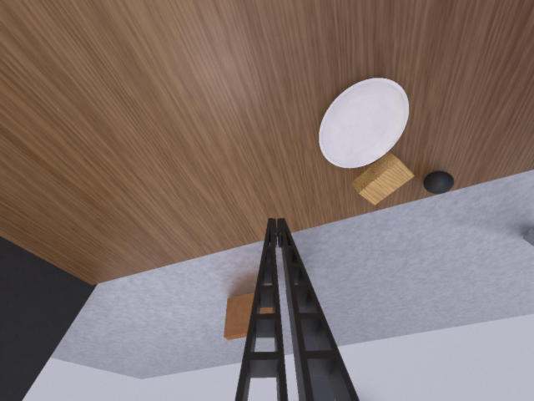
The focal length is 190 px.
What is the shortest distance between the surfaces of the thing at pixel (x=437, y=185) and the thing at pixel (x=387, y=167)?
48 millimetres
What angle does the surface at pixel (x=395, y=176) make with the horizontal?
0 deg
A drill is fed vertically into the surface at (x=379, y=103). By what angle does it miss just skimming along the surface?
90 deg
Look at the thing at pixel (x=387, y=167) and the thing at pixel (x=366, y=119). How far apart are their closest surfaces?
10 millimetres
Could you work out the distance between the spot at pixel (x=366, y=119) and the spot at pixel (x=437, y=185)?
184 millimetres
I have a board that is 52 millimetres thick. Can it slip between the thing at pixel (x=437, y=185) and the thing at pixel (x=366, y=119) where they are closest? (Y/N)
Y
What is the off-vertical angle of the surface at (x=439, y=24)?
90 deg
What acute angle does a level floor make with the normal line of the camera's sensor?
51 deg
